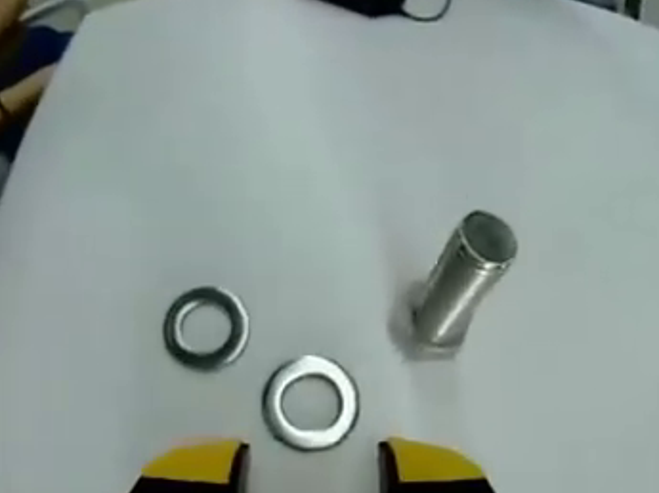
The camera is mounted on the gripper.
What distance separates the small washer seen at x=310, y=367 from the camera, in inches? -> 6.0 in
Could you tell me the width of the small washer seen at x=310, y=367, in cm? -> 3.4 cm
